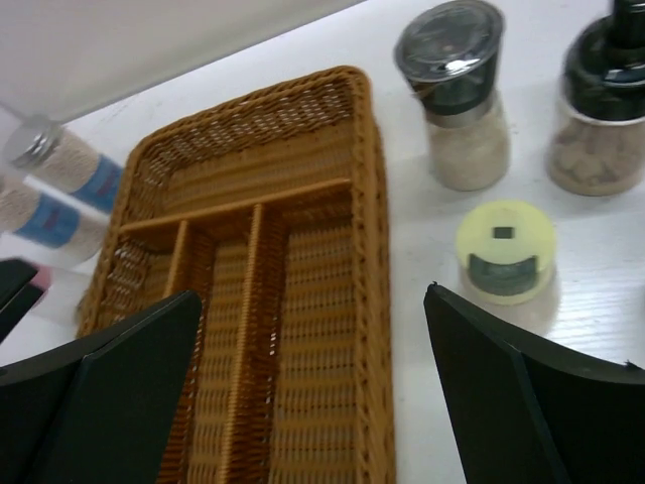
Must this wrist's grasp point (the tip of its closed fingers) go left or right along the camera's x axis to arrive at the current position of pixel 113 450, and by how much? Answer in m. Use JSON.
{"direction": "left", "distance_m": 0.043}

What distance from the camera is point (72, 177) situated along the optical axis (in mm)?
409

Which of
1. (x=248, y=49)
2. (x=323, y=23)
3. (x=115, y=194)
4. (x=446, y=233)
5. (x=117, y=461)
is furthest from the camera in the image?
(x=248, y=49)

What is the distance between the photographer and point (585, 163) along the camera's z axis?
0.845 ft

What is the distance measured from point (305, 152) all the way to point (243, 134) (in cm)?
7.7

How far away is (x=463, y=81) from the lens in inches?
8.77

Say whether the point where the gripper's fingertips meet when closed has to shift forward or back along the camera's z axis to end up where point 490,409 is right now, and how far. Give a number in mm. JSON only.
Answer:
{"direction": "back", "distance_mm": 58}

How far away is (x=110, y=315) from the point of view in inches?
15.33

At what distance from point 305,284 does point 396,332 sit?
0.291 feet

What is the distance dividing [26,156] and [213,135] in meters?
0.177

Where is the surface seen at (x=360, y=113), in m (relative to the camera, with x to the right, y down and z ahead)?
(0.030, -0.109, 0.328)

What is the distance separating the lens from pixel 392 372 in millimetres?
294

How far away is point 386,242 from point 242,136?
214 millimetres

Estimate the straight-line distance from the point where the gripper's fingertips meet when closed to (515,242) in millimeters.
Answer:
108

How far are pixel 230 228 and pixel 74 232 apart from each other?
234 mm

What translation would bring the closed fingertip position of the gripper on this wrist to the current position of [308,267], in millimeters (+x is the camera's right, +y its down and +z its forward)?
(-9, 0, 203)

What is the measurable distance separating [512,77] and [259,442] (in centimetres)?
37.3

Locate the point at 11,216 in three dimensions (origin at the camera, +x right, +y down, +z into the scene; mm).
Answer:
(-339, -32, 424)

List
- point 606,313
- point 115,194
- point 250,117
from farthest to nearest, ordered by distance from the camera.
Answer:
1. point 115,194
2. point 250,117
3. point 606,313

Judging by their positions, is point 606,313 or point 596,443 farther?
point 606,313

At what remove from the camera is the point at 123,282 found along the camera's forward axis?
408 mm

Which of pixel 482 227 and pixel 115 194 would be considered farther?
pixel 115 194

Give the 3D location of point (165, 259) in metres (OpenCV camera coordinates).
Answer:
(-0.173, 0.015, 0.432)

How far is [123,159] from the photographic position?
57.2cm

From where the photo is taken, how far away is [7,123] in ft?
2.409

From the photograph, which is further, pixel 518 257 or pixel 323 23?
pixel 323 23

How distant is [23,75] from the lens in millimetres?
648
